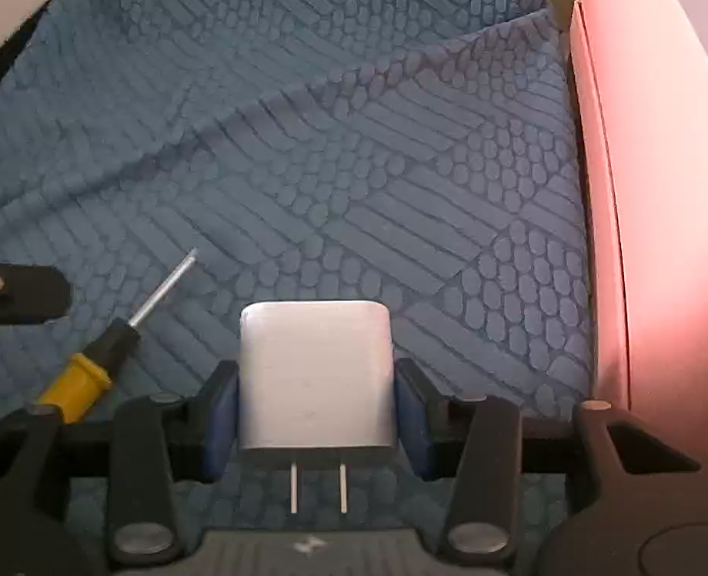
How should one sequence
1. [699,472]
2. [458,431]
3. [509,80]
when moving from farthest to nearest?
1. [509,80]
2. [458,431]
3. [699,472]

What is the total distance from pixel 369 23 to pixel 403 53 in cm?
4.2

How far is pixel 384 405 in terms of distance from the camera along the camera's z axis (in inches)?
4.77

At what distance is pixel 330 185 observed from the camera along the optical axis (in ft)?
0.891

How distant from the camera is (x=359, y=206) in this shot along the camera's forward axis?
0.865ft

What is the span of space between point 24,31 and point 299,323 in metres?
0.368

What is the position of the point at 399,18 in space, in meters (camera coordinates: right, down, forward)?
(0.034, -0.186, 0.362)

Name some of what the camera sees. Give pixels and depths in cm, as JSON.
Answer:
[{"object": "dropped screwdriver", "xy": [88, 368], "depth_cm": 17.6}, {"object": "pink box", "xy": [680, 253], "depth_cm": 15.5}, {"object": "white charger", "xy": [315, 376], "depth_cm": 12.2}]

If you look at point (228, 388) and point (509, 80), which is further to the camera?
point (509, 80)

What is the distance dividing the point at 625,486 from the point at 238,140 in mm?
269

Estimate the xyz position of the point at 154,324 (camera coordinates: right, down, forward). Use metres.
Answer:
(-0.085, 0.016, 0.231)

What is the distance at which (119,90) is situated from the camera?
1.062 feet

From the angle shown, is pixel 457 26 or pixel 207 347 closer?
pixel 207 347

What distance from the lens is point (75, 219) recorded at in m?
0.264

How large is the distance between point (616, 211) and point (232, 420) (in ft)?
0.649

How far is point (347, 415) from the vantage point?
0.119m

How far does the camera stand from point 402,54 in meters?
0.315

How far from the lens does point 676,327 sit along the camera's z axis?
0.151 m
